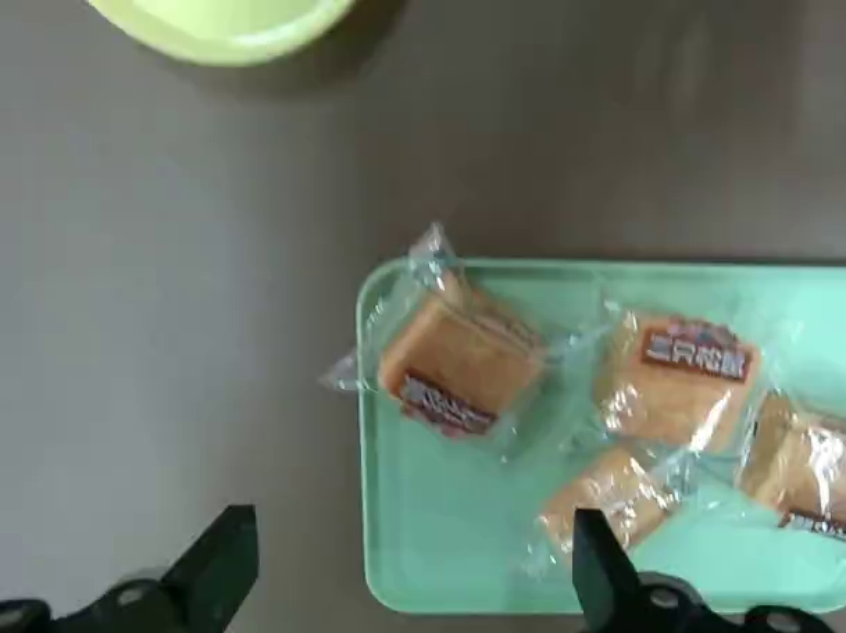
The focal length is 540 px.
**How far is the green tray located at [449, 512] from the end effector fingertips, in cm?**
23.5 centimetres in a straight line.

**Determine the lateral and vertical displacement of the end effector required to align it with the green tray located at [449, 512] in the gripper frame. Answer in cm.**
Move 0.6 centimetres to the right and 9.8 centimetres down.

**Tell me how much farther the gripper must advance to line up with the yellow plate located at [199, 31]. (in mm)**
152 millimetres.

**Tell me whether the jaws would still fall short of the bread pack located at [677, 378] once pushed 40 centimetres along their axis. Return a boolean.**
false

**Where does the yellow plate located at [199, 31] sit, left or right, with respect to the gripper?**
Left, I think.

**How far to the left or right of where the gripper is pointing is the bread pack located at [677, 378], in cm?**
Maybe 14.0 centimetres to the right.

